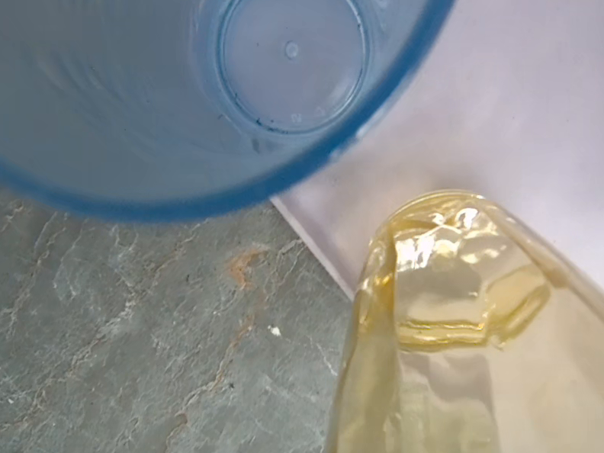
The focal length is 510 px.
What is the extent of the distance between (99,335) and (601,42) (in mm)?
228

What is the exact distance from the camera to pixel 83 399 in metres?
0.231

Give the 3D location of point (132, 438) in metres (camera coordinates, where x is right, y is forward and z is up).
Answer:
(-0.074, 0.231, -0.087)

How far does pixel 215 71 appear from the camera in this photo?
197 millimetres

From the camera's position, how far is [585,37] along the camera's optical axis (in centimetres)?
18.2

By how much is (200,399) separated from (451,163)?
5.50 inches

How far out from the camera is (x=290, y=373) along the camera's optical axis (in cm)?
21.8

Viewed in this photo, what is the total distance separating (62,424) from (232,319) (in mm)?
92

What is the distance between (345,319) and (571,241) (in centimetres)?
9.3

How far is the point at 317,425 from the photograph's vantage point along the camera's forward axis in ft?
0.720

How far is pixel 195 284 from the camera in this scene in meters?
0.217

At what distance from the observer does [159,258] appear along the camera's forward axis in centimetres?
21.8

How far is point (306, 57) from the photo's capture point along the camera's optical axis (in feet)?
0.647

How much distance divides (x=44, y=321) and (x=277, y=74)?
0.142m

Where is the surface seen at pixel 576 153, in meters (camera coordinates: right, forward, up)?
(0.104, 0.188, 0.026)

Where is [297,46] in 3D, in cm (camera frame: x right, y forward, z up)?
(-0.1, 19.7, 6.5)

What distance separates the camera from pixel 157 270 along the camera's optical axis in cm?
21.8

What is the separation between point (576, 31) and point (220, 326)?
17.6 cm
